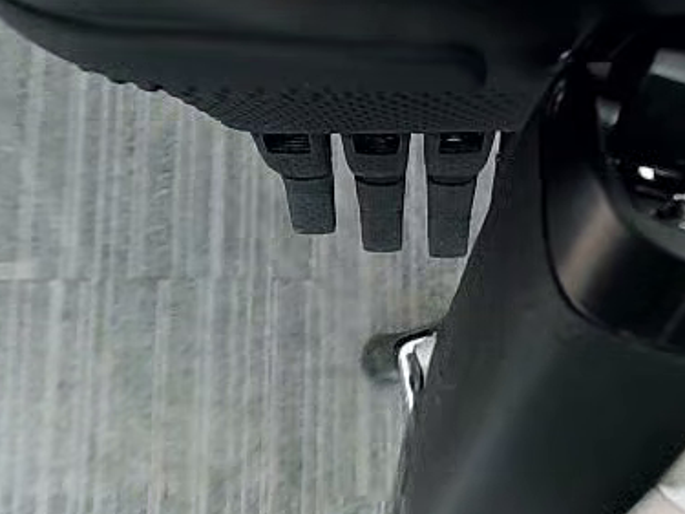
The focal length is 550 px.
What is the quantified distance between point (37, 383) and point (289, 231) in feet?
0.856

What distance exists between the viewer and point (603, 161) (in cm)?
5.6

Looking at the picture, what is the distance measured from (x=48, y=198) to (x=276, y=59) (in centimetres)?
55.4

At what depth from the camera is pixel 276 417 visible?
550 millimetres

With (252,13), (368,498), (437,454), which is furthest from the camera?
(368,498)

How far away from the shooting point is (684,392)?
6.1 cm

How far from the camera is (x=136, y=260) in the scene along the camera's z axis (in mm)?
555

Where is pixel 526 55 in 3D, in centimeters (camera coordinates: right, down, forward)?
(2.2, -2.4, 6.2)

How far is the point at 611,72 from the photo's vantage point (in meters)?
0.058

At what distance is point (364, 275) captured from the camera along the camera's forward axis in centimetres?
55.2

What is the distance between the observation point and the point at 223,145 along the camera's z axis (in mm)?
560

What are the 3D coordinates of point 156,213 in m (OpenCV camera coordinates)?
(-0.175, -0.043, 0.557)

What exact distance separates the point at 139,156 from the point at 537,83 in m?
0.542

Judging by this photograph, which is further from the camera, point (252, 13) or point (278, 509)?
point (278, 509)

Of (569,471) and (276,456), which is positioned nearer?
(569,471)

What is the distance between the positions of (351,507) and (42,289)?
351 mm

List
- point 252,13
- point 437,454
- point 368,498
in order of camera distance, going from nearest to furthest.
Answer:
1. point 252,13
2. point 437,454
3. point 368,498

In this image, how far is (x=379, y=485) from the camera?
1.788ft

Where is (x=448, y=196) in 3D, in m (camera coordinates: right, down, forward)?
(0.030, -0.017, 0.153)

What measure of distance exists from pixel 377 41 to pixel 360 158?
2.89 inches

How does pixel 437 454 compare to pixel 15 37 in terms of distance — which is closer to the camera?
pixel 437 454

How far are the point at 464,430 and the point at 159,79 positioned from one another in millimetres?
63

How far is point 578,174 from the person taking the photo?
0.058 metres
